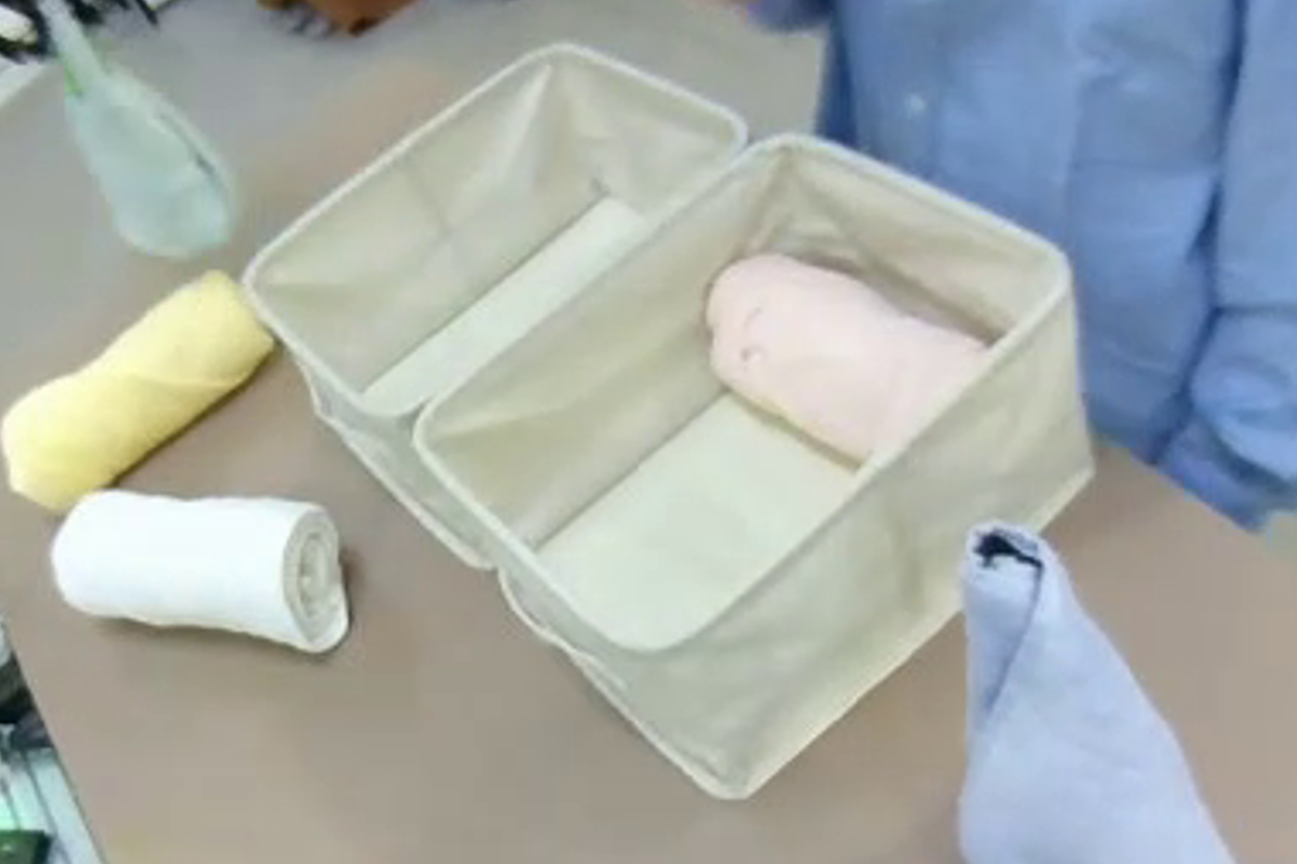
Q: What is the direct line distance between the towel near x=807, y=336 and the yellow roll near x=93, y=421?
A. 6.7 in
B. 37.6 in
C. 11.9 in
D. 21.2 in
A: D
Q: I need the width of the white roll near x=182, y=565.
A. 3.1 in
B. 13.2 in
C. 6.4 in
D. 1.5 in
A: A
